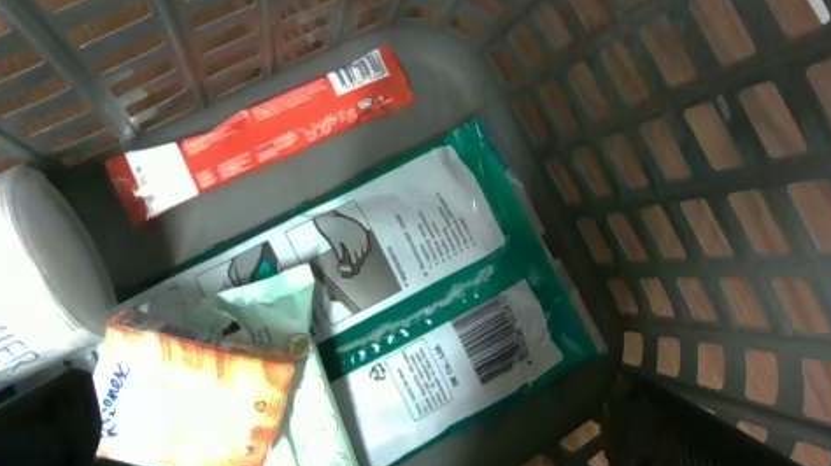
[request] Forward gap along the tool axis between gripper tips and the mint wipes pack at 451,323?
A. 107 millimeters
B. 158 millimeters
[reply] B
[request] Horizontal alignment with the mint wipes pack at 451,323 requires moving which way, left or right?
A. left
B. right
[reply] B
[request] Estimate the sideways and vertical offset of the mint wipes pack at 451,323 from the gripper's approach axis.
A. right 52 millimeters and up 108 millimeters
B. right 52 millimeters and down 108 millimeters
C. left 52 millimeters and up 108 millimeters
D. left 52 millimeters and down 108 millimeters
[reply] B
